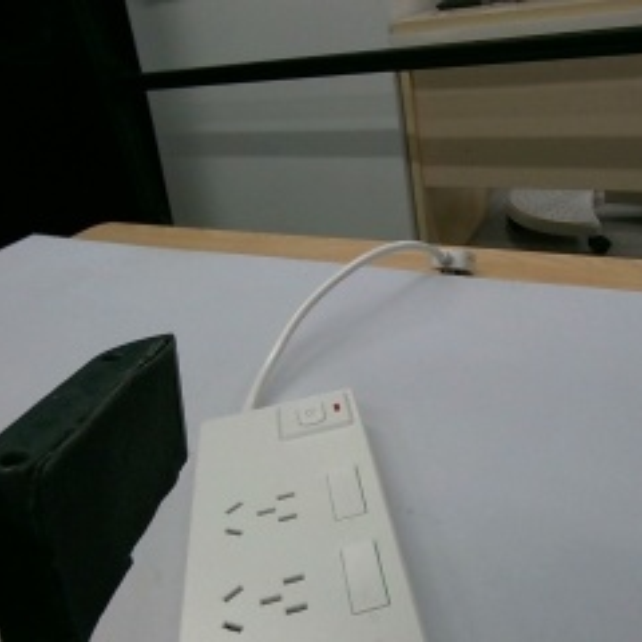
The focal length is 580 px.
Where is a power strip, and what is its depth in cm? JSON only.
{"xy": [292, 557], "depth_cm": 22.9}
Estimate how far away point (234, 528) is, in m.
0.246
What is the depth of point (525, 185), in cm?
150.3
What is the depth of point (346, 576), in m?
0.218
